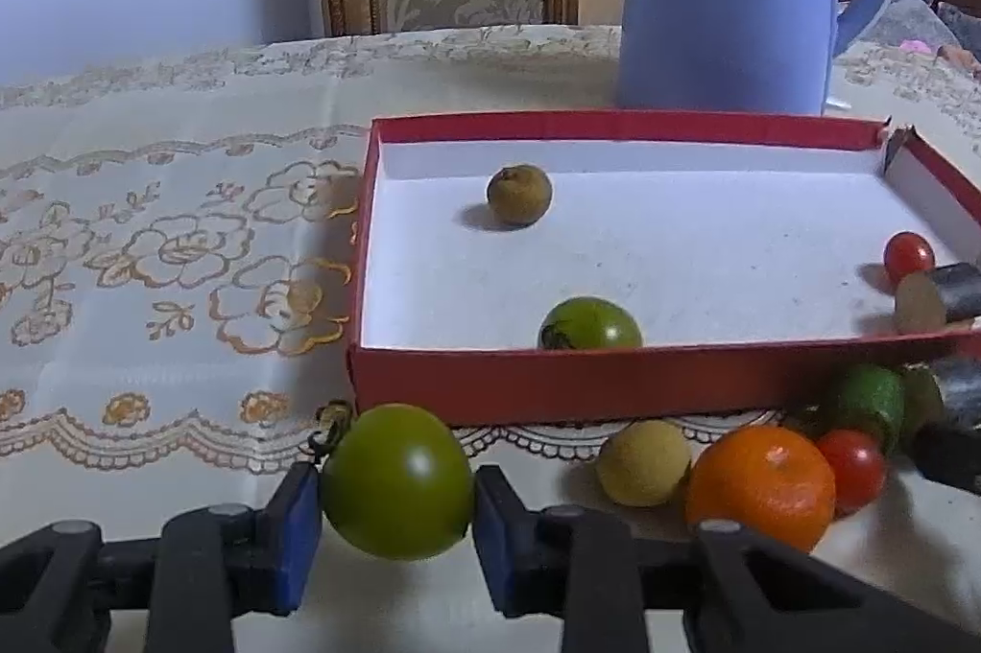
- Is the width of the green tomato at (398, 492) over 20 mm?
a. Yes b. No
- a
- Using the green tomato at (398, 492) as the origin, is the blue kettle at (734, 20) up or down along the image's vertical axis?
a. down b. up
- b
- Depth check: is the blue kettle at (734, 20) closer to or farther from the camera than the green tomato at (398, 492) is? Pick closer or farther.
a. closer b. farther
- b
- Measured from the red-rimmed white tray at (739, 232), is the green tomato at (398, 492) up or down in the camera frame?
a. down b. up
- a
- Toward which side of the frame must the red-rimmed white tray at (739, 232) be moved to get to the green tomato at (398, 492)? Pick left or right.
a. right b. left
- b
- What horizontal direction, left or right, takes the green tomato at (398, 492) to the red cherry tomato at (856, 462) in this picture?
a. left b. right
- b
